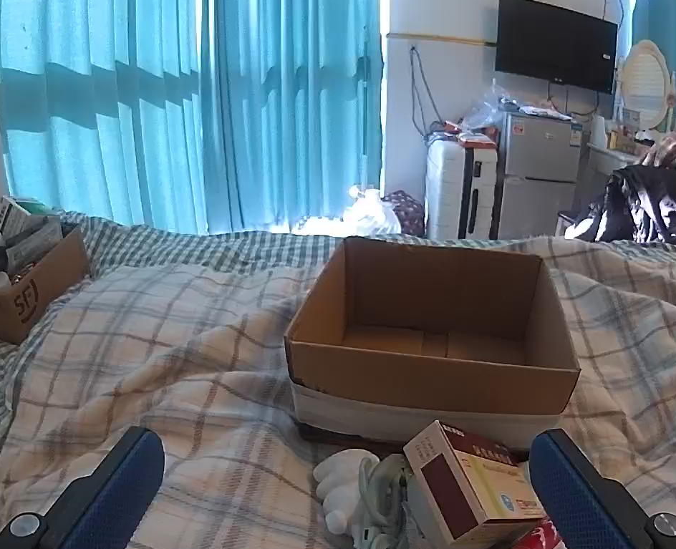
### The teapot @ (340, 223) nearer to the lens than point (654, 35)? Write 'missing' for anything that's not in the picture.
missing

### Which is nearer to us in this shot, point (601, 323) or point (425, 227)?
point (601, 323)

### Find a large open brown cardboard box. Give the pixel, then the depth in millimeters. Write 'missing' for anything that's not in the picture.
(432, 331), 491 mm

